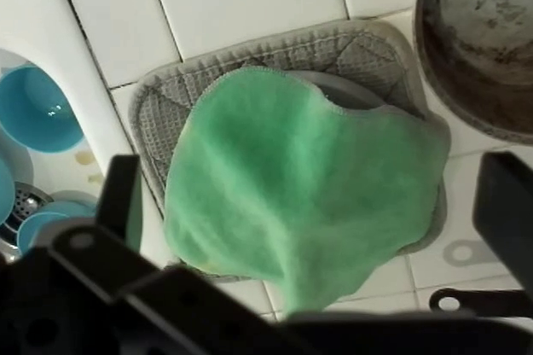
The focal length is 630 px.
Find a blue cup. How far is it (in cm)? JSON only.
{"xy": [23, 97], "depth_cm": 61.8}
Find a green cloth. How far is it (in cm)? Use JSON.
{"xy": [304, 181], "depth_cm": 37.3}
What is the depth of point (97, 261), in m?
0.109
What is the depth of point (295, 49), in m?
0.391
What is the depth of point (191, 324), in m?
0.086
